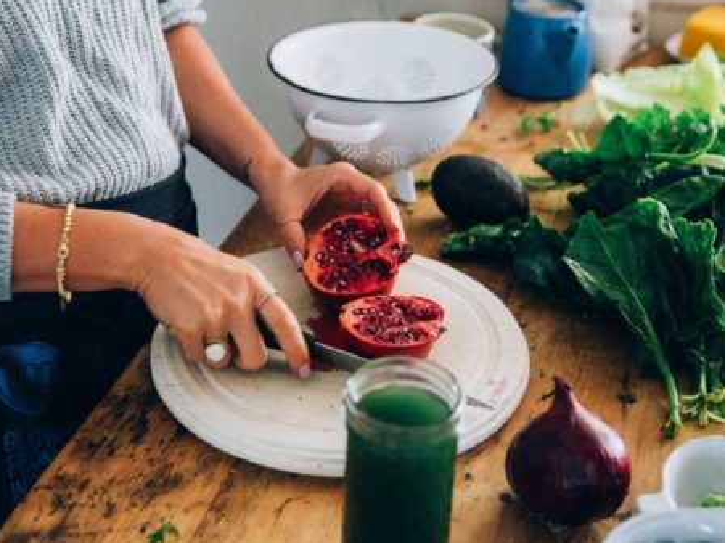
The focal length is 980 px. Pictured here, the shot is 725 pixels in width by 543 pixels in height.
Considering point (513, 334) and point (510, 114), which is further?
point (510, 114)

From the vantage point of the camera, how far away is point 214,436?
2.84 ft

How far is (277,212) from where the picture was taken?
115cm

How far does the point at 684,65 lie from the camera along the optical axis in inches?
61.3

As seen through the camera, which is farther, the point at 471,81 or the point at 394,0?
the point at 394,0

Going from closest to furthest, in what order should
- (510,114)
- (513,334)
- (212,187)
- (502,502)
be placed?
1. (502,502)
2. (513,334)
3. (510,114)
4. (212,187)

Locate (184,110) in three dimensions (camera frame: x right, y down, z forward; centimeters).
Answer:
(-23, -21, 126)

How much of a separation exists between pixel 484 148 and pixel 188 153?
99 centimetres

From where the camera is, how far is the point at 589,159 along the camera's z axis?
1.25 metres

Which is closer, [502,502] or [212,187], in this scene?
[502,502]

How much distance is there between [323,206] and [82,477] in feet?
1.50

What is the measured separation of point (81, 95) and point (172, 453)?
1.26ft

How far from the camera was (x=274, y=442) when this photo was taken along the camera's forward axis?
0.85 m

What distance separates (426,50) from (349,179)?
387 millimetres

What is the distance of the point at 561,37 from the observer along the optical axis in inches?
60.1

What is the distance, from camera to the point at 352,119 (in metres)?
1.23

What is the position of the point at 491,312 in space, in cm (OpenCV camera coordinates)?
(13, 4, 104)

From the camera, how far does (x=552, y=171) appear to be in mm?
1278

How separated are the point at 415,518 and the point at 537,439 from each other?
0.45 ft

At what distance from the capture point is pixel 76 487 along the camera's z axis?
2.74 ft

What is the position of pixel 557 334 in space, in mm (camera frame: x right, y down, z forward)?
(206, 67, 1057)

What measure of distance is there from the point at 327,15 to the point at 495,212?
1.19m

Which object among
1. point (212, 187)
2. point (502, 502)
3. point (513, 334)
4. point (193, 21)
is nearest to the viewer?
point (502, 502)
